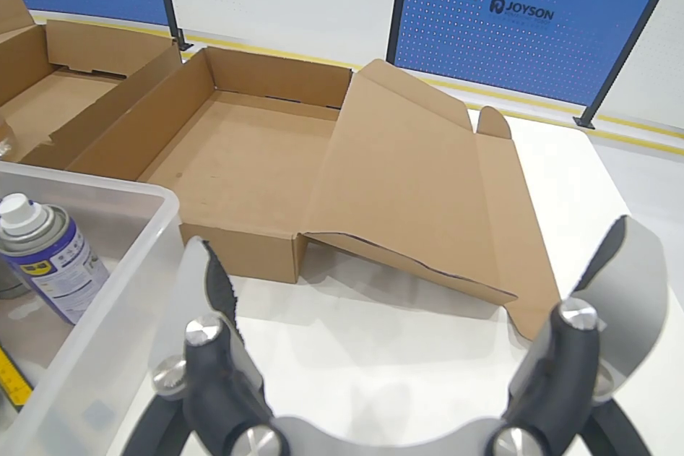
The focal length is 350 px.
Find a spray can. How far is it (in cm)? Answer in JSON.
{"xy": [40, 240], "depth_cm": 19.9}
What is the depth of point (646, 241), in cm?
9.1
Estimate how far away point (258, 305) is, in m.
0.299
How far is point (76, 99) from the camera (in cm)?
45.0
